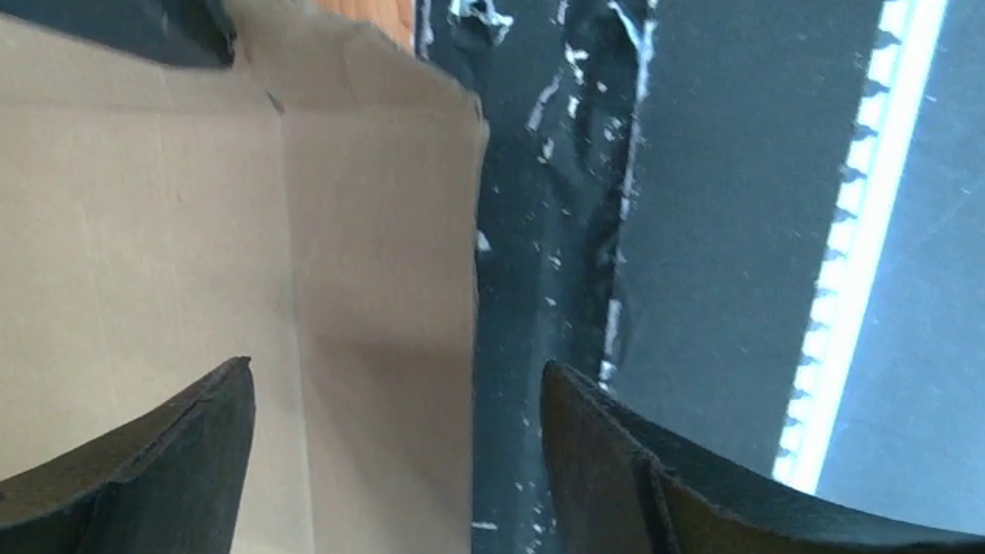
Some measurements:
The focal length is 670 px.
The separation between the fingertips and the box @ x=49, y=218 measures 16.3 centimeters.
